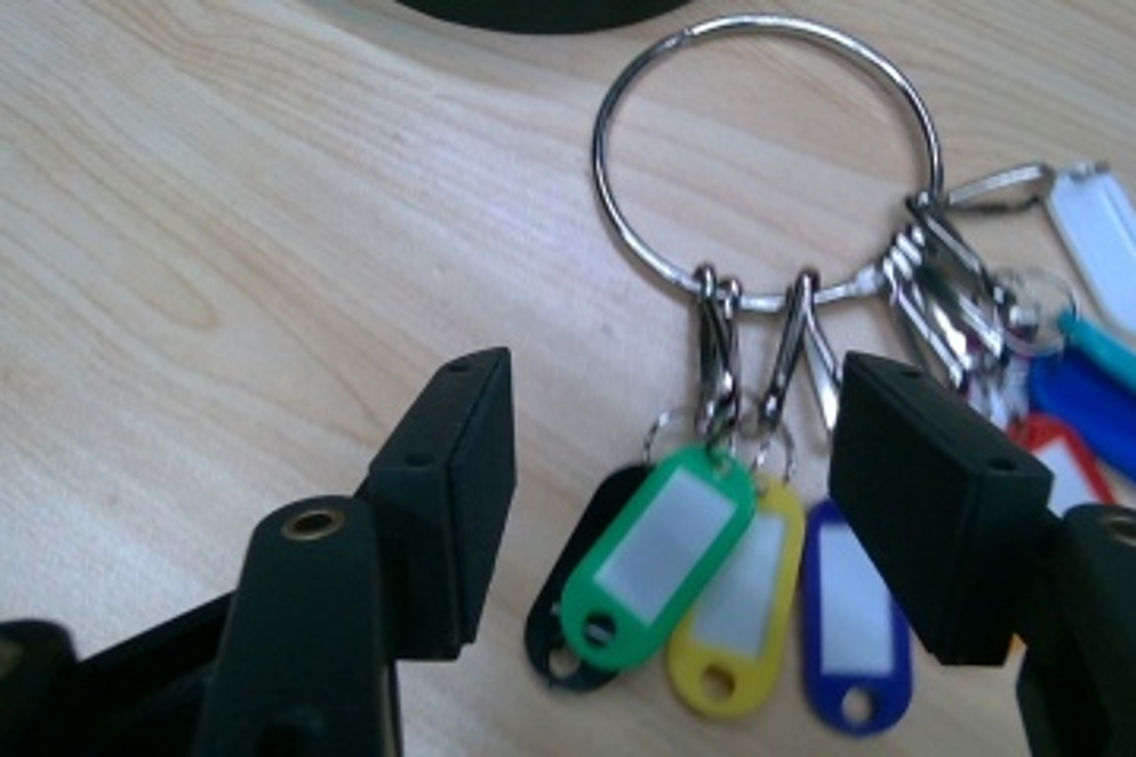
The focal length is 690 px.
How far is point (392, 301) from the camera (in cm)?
15.4
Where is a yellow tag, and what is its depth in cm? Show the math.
Location: (727, 641)
Endpoints: (698, 710), (801, 505)
Span in pixels = √((801 − 698)² + (710 − 505)²) = 229 px
Physical span ≈ 4.5 cm
Distance from the camera = focal length × physical span ÷ span in pixels = 690 × 4.5 ÷ 229 = 13.6 cm
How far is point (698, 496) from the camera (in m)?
0.134
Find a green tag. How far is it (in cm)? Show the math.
Location: (648, 566)
Endpoints: (581, 657), (731, 458)
Span in pixels = √((731 − 581)² + (657 − 458)²) = 249 px
Physical span ≈ 4.7 cm
Distance from the camera = focal length × physical span ÷ span in pixels = 690 × 4.7 ÷ 249 = 13.0 cm
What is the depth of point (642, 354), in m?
0.155
